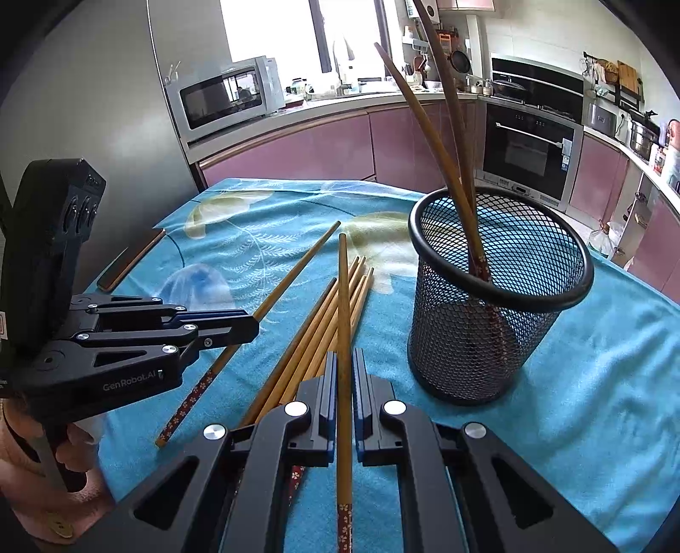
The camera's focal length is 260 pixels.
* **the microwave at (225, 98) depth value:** 26.2 inches
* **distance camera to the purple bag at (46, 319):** no purple bag visible
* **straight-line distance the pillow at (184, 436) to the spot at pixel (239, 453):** no pillow in this image
